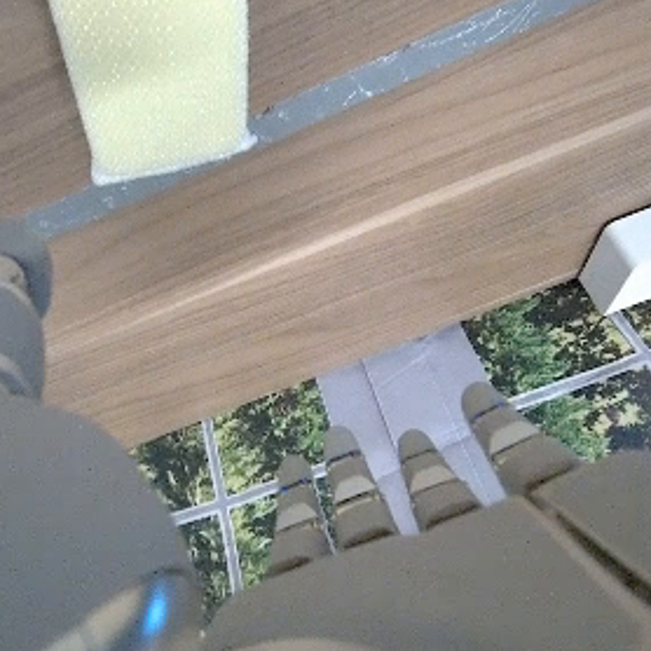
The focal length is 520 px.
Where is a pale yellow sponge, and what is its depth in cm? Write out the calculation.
Pixel: (151, 24)
Edge pixels: (72, 76), (247, 70)
Span in the image = √((247 − 72)² + (76 − 70)²) = 175 px
Physical span ≈ 7.3 cm
Depth = focal length × physical span ÷ span in the image = 520 × 7.3 ÷ 175 = 21.7 cm
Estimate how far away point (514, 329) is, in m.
0.50
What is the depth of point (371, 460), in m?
0.47
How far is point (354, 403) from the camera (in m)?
0.50
